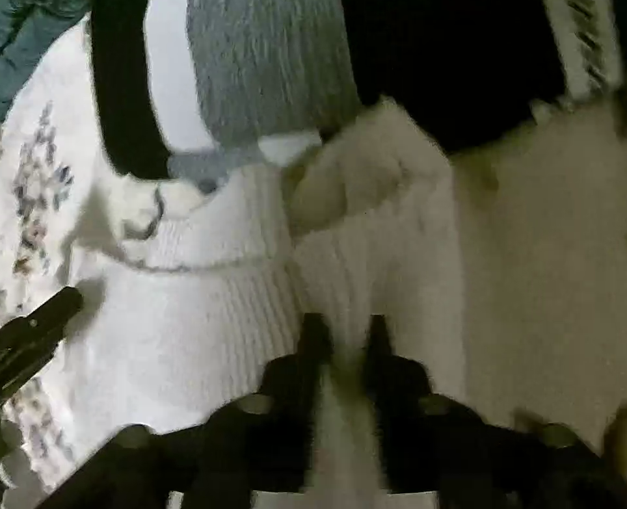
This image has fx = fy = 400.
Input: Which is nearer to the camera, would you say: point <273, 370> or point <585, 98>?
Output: point <273, 370>
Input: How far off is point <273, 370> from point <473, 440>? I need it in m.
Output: approximately 0.052 m
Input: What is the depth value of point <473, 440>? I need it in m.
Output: approximately 0.068 m
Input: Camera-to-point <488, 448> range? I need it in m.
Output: approximately 0.067 m
